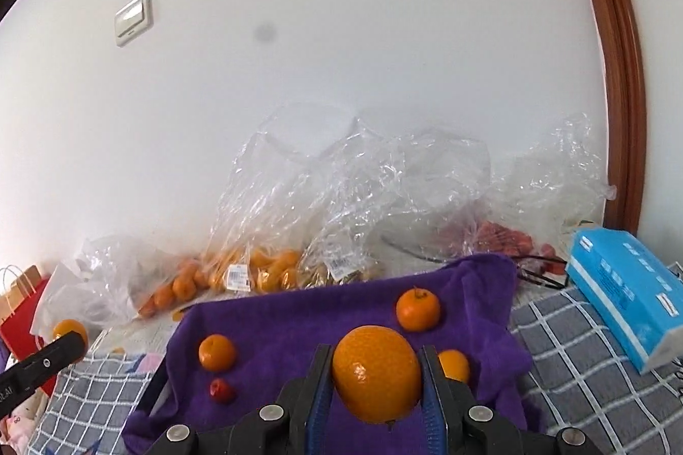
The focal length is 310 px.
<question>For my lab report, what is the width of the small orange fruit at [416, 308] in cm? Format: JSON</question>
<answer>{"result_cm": 4.3}</answer>
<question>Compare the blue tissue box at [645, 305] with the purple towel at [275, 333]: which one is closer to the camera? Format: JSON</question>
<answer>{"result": "blue tissue box"}</answer>
